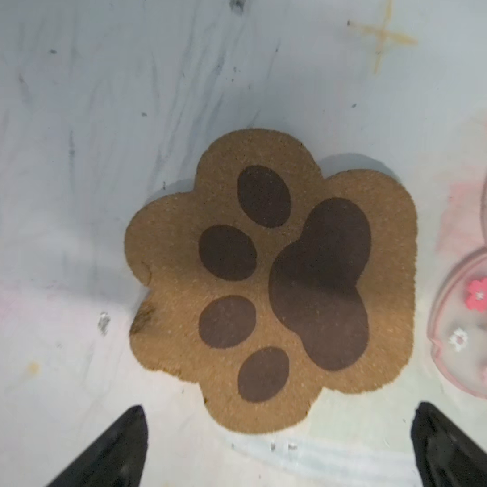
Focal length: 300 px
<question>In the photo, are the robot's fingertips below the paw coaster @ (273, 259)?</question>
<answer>Yes.</answer>
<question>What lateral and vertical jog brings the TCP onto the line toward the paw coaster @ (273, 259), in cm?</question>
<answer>0.1 centimetres left, 2.4 centimetres up.</answer>
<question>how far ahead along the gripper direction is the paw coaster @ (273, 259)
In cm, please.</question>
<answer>5.0 centimetres.</answer>
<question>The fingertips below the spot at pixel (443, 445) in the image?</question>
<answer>No.</answer>
